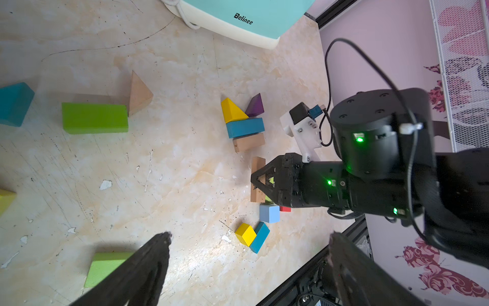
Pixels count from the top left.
(1) Determine the axial distance between the fingertips and the yellow wedge seen at (232,110).
Solution: 26.0 cm
(2) Please find the distance between the tan block and the gripper's fingertips.
Solution: 27.0 cm
(3) gripper pushed 60 cm where it points... still short of the teal bar? Return a boolean.
Solution: False
(4) Find the left/right offset of the purple wedge seen at (255,104) relative to the tips of the gripper.
Solution: 2.0 cm to the right
(5) Is the yellow wedge seen at (232,110) within 1 cm of the gripper's line of approach? Return a boolean.
Solution: False
(6) Along the line the hand is pointing, how far ahead of the fingertips does the yellow cube lie?
Solution: 14.8 cm
